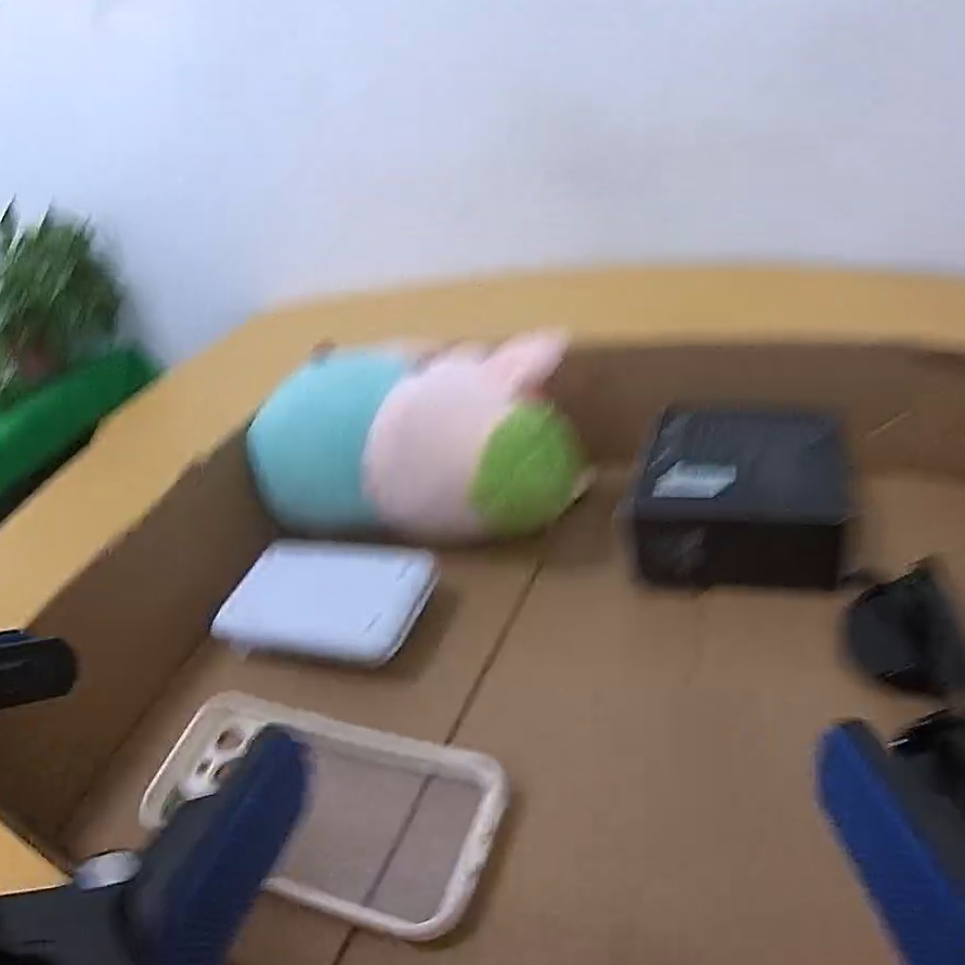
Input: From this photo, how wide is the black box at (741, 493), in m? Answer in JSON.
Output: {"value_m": 0.096}
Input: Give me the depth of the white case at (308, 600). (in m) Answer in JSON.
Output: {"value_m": 0.299}
